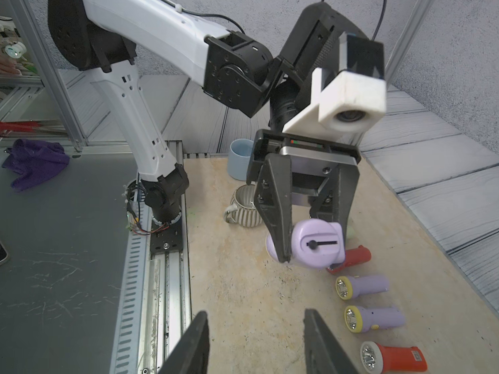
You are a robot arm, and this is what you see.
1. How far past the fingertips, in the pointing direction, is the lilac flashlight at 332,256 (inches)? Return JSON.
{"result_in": 2.4}
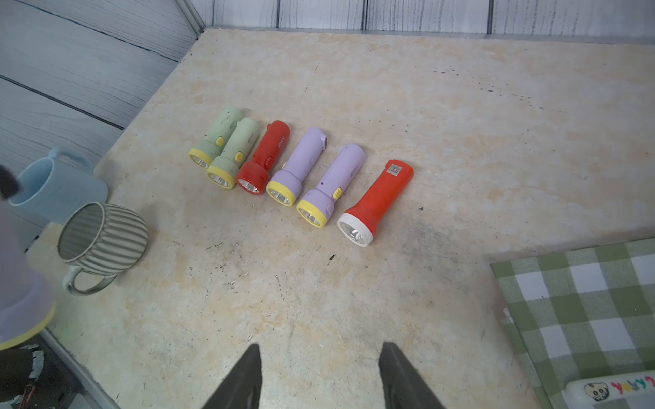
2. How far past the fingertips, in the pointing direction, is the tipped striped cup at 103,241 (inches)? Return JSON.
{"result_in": 8.1}
